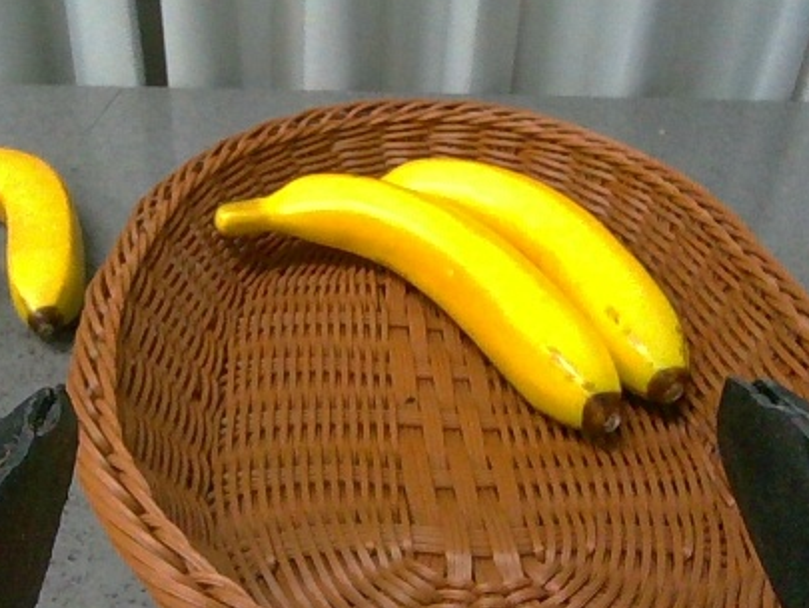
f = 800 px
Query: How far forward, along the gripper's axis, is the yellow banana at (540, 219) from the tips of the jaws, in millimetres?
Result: ~239 millimetres
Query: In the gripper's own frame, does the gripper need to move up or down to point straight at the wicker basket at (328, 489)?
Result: down
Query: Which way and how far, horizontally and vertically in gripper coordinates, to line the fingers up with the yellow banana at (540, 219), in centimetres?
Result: right: 9.6 centimetres, down: 10.9 centimetres
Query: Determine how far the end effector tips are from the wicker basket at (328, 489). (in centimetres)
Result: ~18.4 centimetres
